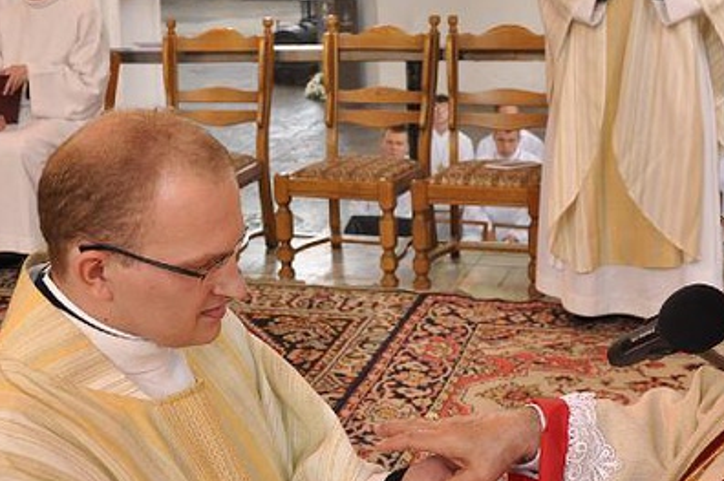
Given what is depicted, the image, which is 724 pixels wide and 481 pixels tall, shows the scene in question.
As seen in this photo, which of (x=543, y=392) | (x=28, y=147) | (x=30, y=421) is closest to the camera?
(x=30, y=421)

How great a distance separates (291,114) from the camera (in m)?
13.1

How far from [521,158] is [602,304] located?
1.70 m

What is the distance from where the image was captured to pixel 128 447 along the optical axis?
2012mm

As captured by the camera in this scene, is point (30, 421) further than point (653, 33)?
No

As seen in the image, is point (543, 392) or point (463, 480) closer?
point (463, 480)

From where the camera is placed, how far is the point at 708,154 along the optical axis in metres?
5.83

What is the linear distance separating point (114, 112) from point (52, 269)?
0.88 feet

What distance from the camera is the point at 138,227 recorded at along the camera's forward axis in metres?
1.94

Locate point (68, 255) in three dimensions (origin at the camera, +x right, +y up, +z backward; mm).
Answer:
(-441, -22, -1999)

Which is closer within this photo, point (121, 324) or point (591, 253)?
point (121, 324)

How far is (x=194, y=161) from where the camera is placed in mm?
1948

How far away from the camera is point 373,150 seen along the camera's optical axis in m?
10.9

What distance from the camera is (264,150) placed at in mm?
7313

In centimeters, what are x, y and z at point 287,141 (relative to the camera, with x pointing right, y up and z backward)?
(-63, 84, -1143)

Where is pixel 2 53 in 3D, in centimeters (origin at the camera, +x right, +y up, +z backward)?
(-206, 107, -761)

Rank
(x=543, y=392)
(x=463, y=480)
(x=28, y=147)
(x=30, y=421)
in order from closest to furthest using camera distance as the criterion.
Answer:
1. (x=30, y=421)
2. (x=463, y=480)
3. (x=543, y=392)
4. (x=28, y=147)

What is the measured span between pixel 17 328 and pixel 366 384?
323 cm

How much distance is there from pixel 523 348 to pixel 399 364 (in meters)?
0.57

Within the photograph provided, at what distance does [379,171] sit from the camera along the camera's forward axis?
673cm

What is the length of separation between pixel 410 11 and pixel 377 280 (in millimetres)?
4843

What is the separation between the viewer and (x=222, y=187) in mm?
1978

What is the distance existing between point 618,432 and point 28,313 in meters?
1.02
